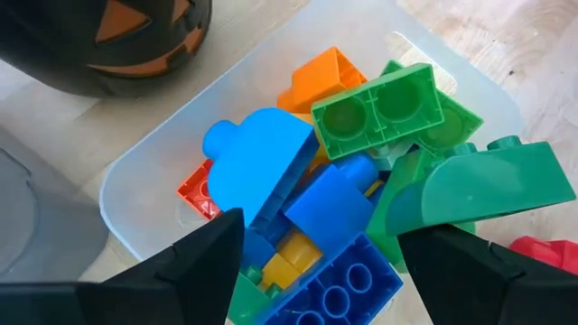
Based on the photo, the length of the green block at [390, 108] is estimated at 0.062 metres.
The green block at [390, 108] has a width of 0.031 metres.
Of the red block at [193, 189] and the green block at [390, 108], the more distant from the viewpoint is the red block.
